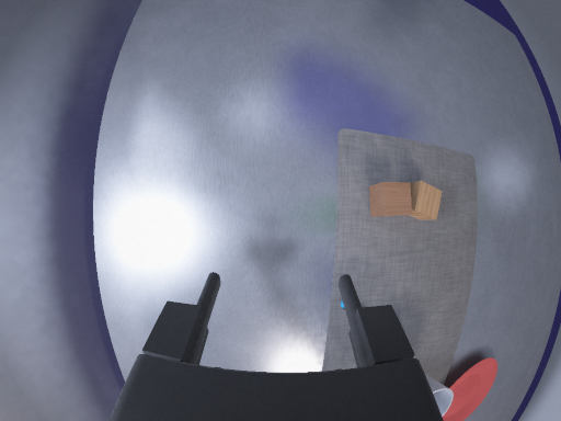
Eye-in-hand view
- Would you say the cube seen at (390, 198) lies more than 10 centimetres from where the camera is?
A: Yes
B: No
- A
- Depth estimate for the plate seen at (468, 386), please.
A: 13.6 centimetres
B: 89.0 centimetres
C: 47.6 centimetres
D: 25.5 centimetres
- D
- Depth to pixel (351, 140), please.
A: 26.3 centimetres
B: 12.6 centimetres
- A
